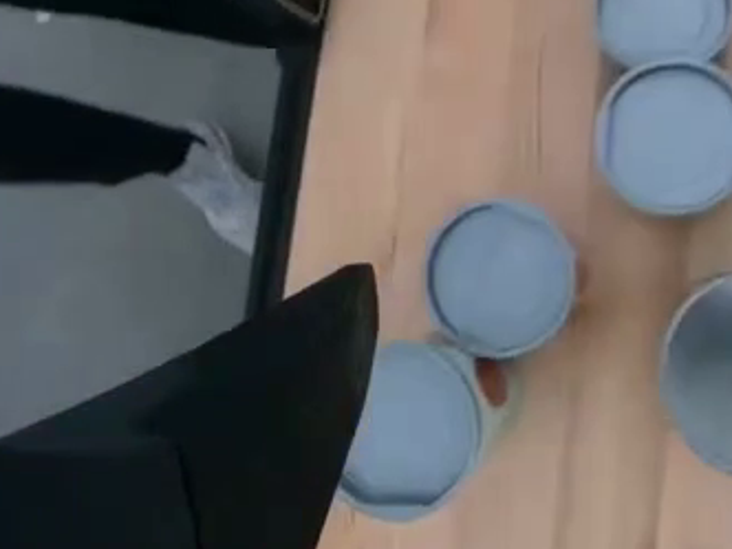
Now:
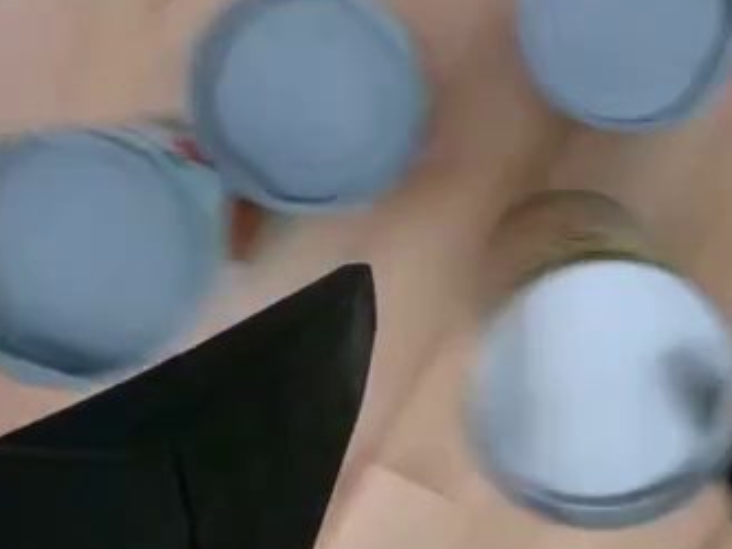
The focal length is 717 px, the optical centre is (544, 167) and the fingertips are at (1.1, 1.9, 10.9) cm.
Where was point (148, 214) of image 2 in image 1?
[431, 384]
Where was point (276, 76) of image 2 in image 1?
[473, 271]
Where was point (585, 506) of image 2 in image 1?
out of view
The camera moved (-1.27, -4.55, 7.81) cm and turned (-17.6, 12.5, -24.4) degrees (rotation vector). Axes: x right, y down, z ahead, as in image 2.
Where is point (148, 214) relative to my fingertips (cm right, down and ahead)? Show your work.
Match in image 1: (431, 384)
Lens distortion: small
With the camera's turn undone = (431, 384) rotated by (17.6, -12.5, 24.4) degrees = (235, 68)
Parallax in y = 68 - 214 = -146 px
Pixels from centre = 68 - 167 = -99 px
Depth = (focal length * move down - pixels from centre * move ahead) / parallax = (717 * (-4.55) - (-99) * 7.81) / (-146) = (-3262.35 - (-773.19)) / (-146) = -2489.16 / (-146) = 17.0 cm
Right of the camera = (x - centre x) * depth / focal length = (148 - 544) * 17.0 / 717 = -9.4 cm
Down from the camera = (y - centre y) * depth / focal length = (214 - 167) * 17.0 / 717 = 1.1 cm
From the fingertips = (right, down, depth) - fingertips = (-9.4, 1.1, 17.0) - (1.1, 1.9, 10.9) = (-10.5, -0.8, 6.1) cm
Between the fingers? no
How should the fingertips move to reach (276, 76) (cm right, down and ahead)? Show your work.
Match in image 1: (473, 271)
Lens distortion: small
With the camera's turn undone = (473, 271) rotated by (17.6, -12.5, 24.4) degrees = (320, -22)
Parallax in y = -22 - 76 = -98 px
Pixels from centre = -22 - 167 = -189 px
Depth = (focal length * move down - pixels from centre * move ahead) / parallax = (717 * (-4.55) - (-189) * 7.81) / (-98) = (-3262.35 - (-1476.09)) / (-98) = -1786.26 / (-98) = 18.2 cm
Right of the camera = (x - centre x) * depth / focal length = (276 - 544) * 18.2 / 717 = -6.8 cm
Down from the camera = (y - centre y) * depth / focal length = (76 - 167) * 18.2 / 717 = -2.3 cm
From the fingertips = (right, down, depth) - fingertips = (-6.8, -2.3, 18.2) - (1.1, 1.9, 10.9) = (-7.9, -4.2, 7.3) cm
Between the fingers? no
